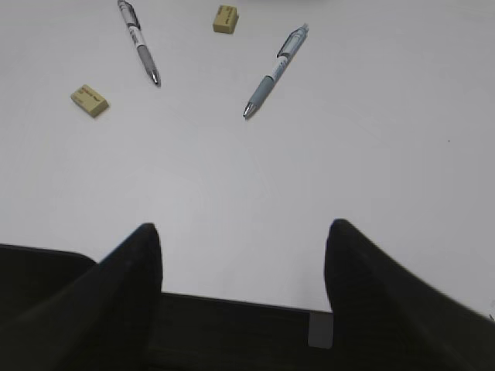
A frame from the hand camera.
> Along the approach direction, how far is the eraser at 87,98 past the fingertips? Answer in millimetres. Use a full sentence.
The along-axis distance from the fingertips to the eraser at 87,98 works out to 288 mm.
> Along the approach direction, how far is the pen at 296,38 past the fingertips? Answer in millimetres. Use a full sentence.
The along-axis distance from the fingertips to the pen at 296,38 works out to 348 mm.
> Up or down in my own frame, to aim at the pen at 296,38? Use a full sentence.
In the wrist camera frame, the gripper points at the pen at 296,38 by going up.
